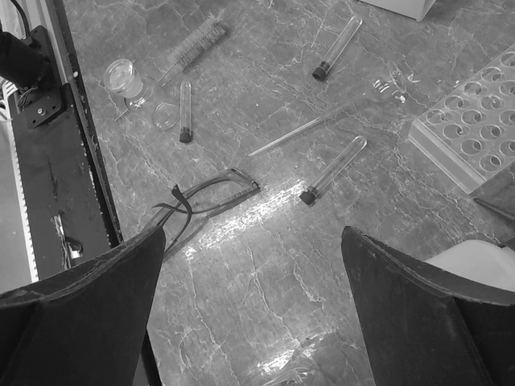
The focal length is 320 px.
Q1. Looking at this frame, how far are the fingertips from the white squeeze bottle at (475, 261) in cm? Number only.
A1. 17.9

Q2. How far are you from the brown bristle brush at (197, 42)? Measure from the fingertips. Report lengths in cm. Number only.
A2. 34.0

